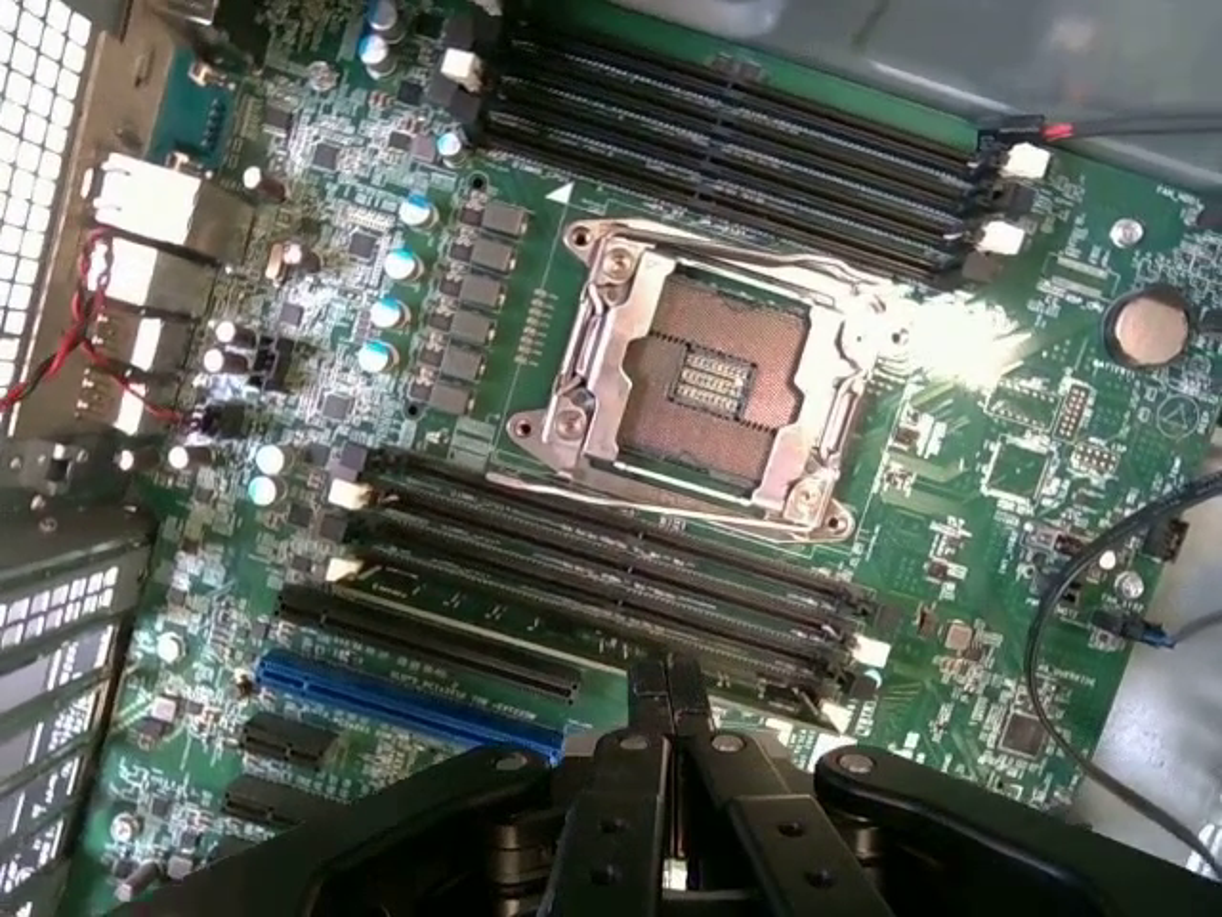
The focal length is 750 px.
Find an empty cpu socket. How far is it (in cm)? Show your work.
Location: (695, 373)
Edge pixels: (625, 357), (799, 402)
Size in the image = sqrt((799 - 625)^2 + (402 - 357)^2) = 180 px
Real size ≈ 5.1 cm
Distance = focal length * real size / size in the image = 750 * 5.1 / 180 = 21.2 cm
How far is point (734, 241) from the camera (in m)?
0.211
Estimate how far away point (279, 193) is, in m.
0.207
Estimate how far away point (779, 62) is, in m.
0.205
